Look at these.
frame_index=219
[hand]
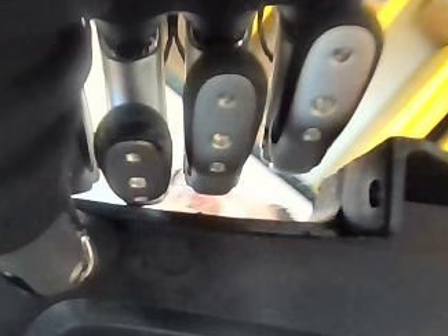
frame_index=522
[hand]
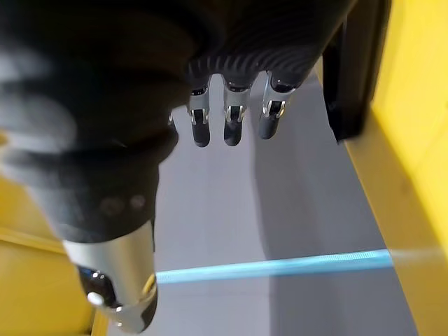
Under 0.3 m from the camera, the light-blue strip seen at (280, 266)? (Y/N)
N

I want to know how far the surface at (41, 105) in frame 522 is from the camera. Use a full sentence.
In camera coordinates, the surface at (41, 105) in frame 522 has a depth of 0.045 m.

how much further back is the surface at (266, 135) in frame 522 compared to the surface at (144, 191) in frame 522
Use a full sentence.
How much farther the surface at (266, 135) in frame 522 is than the surface at (144, 191) in frame 522 from the camera: 0.126 m.

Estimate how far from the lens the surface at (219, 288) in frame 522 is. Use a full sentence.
The distance between the camera and the surface at (219, 288) in frame 522 comes out to 0.711 m.

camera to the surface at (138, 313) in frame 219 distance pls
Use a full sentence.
The camera is separated from the surface at (138, 313) in frame 219 by 0.127 m.

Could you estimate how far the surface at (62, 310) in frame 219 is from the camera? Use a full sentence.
The camera sees the surface at (62, 310) in frame 219 at a depth of 0.121 m.

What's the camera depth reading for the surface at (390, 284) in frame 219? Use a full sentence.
As far as I can tell, the surface at (390, 284) in frame 219 is 0.126 m from the camera.

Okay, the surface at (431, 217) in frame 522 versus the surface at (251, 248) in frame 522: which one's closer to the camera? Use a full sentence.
Between the surface at (431, 217) in frame 522 and the surface at (251, 248) in frame 522, the one more in the foreground is the surface at (431, 217) in frame 522.

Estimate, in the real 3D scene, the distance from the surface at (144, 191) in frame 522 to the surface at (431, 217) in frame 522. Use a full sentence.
The straight-line distance between the surface at (144, 191) in frame 522 and the surface at (431, 217) in frame 522 is 0.355 m.

